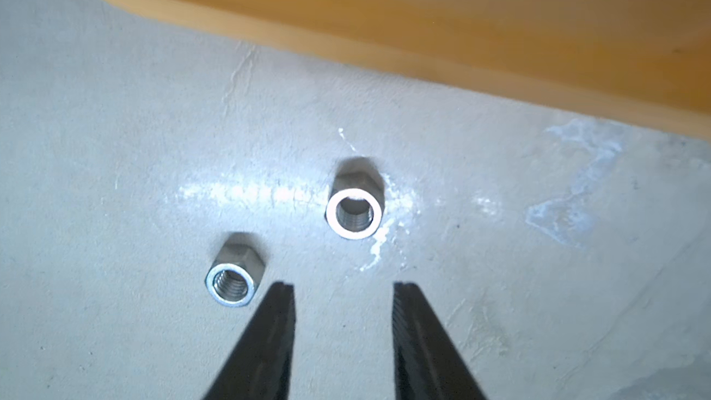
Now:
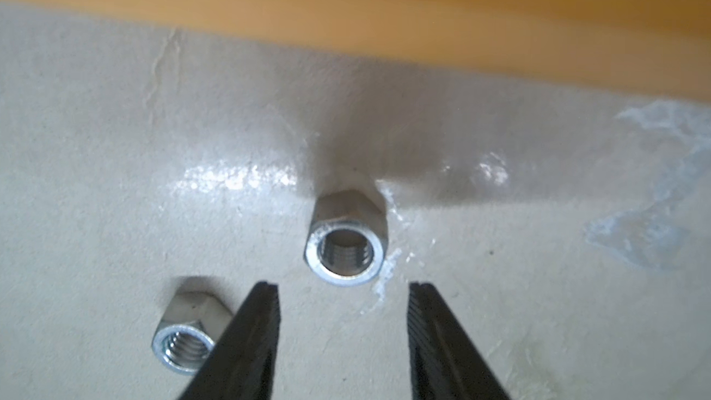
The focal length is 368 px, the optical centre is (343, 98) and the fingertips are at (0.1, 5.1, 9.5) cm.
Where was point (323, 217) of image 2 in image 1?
[339, 189]
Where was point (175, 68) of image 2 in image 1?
[247, 77]
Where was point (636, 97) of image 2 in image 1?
[557, 117]
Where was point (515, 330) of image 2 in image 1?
[475, 290]
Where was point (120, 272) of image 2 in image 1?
[184, 226]
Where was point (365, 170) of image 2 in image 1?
[371, 158]
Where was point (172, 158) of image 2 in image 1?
[236, 140]
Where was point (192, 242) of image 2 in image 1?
[241, 204]
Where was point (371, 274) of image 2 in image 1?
[370, 237]
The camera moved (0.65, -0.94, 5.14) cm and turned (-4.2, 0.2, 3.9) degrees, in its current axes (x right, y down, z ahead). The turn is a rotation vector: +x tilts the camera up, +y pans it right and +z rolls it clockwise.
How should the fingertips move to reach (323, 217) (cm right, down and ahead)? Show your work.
In image 1: (339, 189)
Lens distortion: small
Corrected for the turn = (339, 189) rotated by (4.2, -0.2, -3.9) degrees = (343, 161)
Parallax in y = 161 - 217 = -56 px
Pixels from centre = 161 - 98 = 63 px
Depth = (focal length * move down - pixels from centre * move ahead) / parallax = (368 * (-0.94) - 63 * 5.14) / (-56) = (-345.92 - 323.82) / (-56) = -669.74 / (-56) = 12.0 cm
Right of the camera: about -0.6 cm
Down from the camera: about 3.6 cm
From the fingertips = (right, down, depth) - fingertips = (-0.6, 3.6, 12.0) - (0.1, 5.1, 9.5) = (-0.7, -1.5, 2.5) cm
Between the fingers? no
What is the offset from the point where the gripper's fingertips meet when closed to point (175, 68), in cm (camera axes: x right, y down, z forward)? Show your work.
In image 1: (247, 77)
Lens distortion: small
Corrected for the turn = (247, 77) rotated by (4.2, -0.2, -3.9) degrees = (243, 56)
Parallax in x = 243 - 175 = 68 px
Pixels from centre = 243 - 343 = -100 px
Depth = (focal length * move right - pixels from centre * move ahead) / parallax = (368 * 0.65 - (-100) * 5.14) / 68 = (239.2 - (-514)) / 68 = 753.2 / 68 = 11.1 cm
Right of the camera = (x - centre x) * depth / focal length = (175 - 343) * 11.1 / 368 = -5.1 cm
Down from the camera = (y - centre y) * depth / focal length = (68 - 98) * 11.1 / 368 = -0.9 cm
From the fingertips = (right, down, depth) - fingertips = (-5.1, -0.9, 11.1) - (0.1, 5.1, 9.5) = (-5.2, -6.0, 1.6) cm
Between the fingers? no
